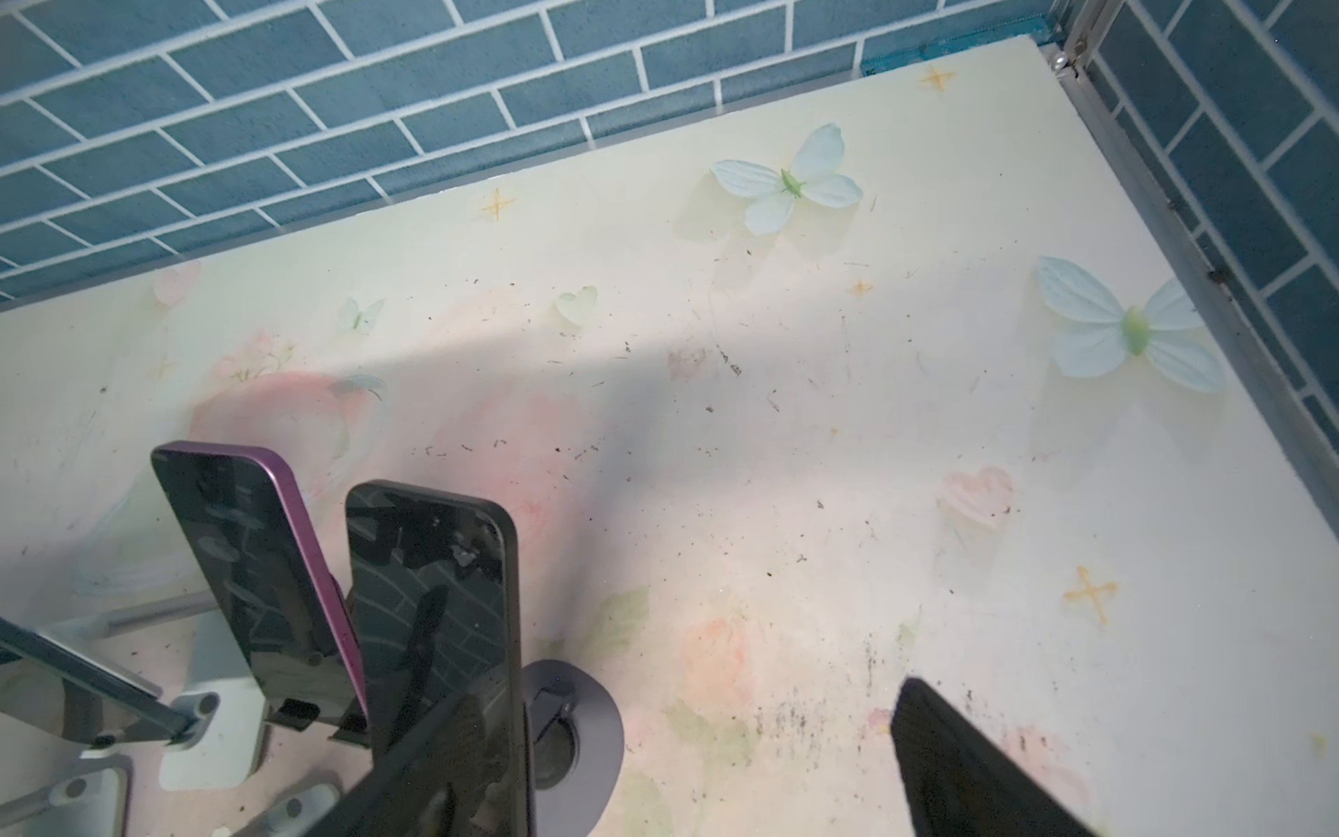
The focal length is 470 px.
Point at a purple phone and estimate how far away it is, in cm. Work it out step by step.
Position in the image: (230, 486)
Opposite edges: (209, 443), (339, 719)
Apparent size = √((339 - 209)² + (719 - 443)²) = 305 px
Physical size ≈ 14.7 cm
Depth = focal length × physical size / apparent size = 470 × 14.7 / 305 = 22.7 cm
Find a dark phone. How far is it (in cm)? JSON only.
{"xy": [429, 542], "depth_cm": 16.2}
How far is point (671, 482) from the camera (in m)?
0.305
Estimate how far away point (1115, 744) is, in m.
0.224
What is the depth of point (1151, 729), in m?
0.224
